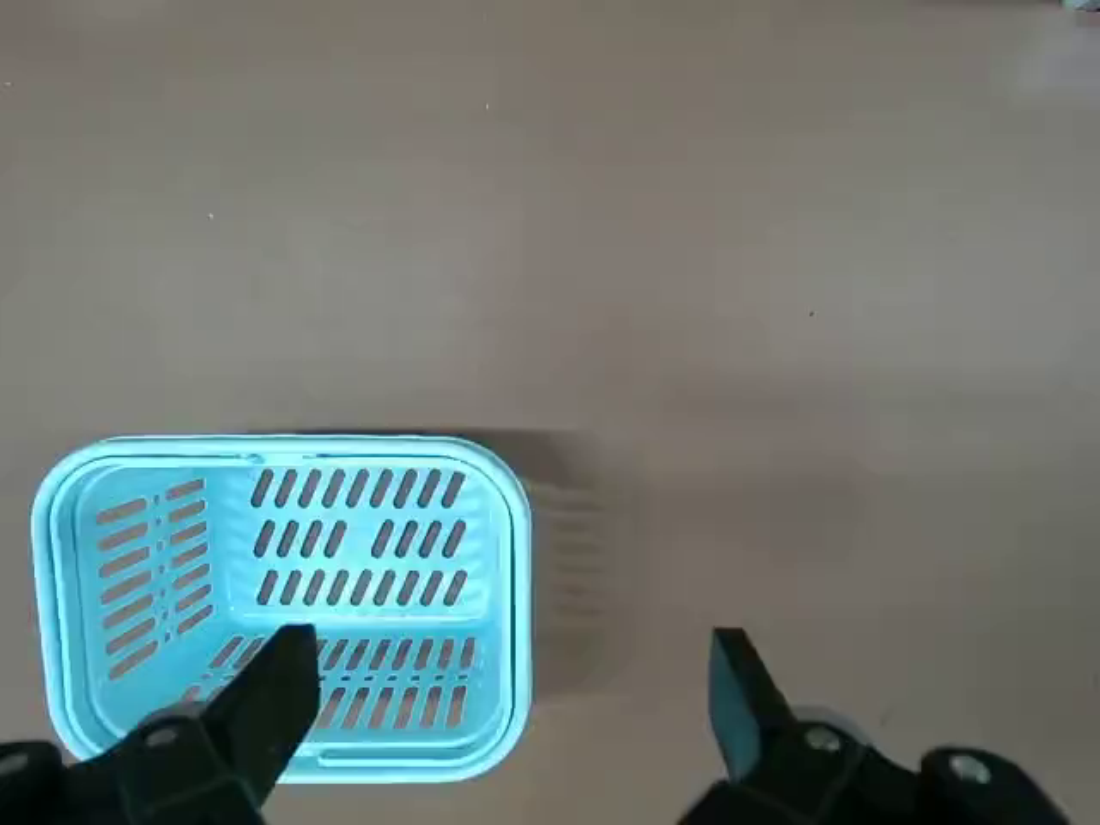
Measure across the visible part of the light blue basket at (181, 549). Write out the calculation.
Actual size ≈ 32.3 cm
Edge pixels: (38, 608), (530, 608)
Size in pixels = 530 - 38 = 492 px
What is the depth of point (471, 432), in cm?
60.1
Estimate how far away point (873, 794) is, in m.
0.091
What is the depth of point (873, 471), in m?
0.608
